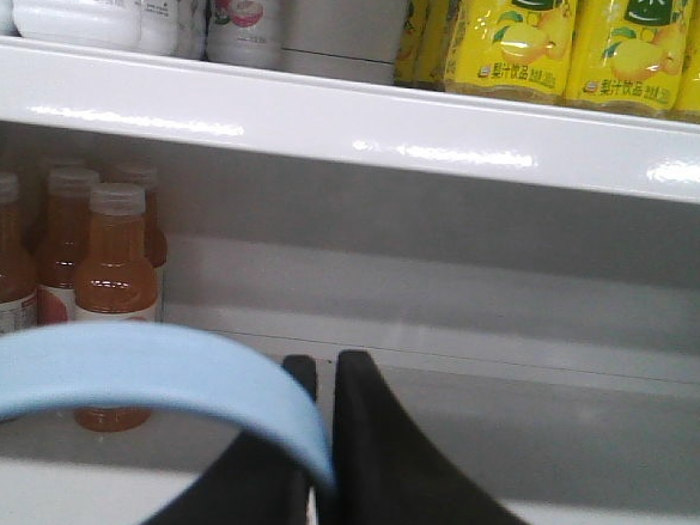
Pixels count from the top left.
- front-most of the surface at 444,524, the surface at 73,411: the surface at 444,524
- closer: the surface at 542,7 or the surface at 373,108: the surface at 373,108
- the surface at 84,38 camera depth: 27 cm
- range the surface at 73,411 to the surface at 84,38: 32 cm
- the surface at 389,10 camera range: 50 cm
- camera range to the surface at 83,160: 54 cm
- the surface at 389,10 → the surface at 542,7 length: 21 cm
